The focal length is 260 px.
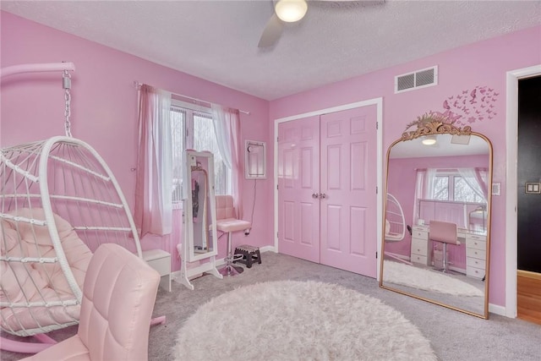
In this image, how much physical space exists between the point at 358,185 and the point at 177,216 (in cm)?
235

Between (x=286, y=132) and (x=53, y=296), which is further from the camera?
(x=286, y=132)

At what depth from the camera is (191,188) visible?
3002 millimetres

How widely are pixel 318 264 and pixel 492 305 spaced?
1912 mm

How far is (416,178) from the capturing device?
111 inches

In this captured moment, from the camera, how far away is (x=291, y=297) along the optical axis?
2.58 metres

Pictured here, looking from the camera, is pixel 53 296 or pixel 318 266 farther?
pixel 318 266

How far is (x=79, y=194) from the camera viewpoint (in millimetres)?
2451

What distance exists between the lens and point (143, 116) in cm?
278

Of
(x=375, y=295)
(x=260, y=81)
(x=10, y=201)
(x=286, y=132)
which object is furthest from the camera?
(x=286, y=132)

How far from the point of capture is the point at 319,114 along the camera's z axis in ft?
12.2

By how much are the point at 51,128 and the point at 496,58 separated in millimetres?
4117

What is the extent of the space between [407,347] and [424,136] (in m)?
2.02

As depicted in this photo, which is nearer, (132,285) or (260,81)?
(132,285)

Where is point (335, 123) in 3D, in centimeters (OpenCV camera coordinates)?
(89, -79, 355)

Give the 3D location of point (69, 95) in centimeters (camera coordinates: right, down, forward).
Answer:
(-176, -75, 225)

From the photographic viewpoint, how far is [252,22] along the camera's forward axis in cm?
216

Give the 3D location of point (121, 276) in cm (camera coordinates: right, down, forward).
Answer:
(-59, 38, 102)

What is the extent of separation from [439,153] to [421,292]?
146cm

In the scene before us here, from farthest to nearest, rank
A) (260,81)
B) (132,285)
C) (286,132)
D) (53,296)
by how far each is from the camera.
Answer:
(286,132) > (260,81) > (53,296) > (132,285)

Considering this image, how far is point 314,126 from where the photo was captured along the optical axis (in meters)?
3.78

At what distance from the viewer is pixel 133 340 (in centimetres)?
91

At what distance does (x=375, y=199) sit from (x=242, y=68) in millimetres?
2288
